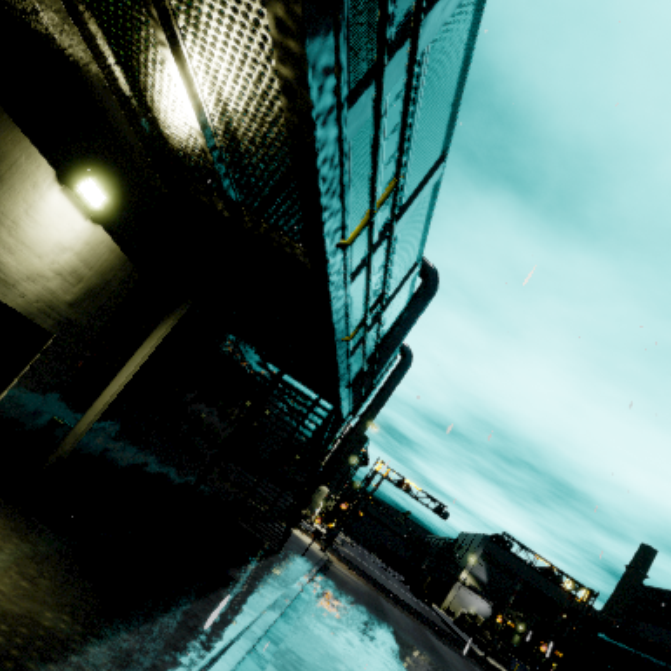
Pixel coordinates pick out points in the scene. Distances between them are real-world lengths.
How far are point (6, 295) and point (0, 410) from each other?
1.88 meters

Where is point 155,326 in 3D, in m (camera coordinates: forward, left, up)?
(9.87, 3.11, 0.11)

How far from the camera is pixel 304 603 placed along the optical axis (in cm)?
1707

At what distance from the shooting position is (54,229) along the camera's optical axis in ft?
22.1

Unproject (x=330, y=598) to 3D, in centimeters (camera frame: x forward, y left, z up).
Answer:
(2226, 20, -1097)

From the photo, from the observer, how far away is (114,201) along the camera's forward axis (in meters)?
7.34

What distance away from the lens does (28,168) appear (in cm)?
600

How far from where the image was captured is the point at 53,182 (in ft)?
20.9

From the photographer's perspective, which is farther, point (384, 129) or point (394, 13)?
point (384, 129)

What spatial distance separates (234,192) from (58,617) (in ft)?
17.0

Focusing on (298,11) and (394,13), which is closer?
(298,11)

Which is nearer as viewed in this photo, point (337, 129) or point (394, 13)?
point (337, 129)

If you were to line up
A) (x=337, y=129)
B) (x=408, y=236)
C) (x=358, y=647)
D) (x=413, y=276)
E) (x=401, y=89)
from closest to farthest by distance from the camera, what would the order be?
(x=337, y=129) < (x=401, y=89) < (x=358, y=647) < (x=408, y=236) < (x=413, y=276)

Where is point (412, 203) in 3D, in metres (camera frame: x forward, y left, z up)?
(19.80, -2.70, 4.52)

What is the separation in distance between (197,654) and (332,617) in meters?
12.3

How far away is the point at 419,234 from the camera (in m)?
24.9

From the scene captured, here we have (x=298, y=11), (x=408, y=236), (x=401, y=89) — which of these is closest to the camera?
(x=298, y=11)

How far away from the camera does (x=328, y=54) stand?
3.71 metres

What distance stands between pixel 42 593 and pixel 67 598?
36 centimetres

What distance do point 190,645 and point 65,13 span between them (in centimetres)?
761

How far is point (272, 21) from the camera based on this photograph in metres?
3.36

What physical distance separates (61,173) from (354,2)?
236 inches

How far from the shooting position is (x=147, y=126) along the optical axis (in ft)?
22.2
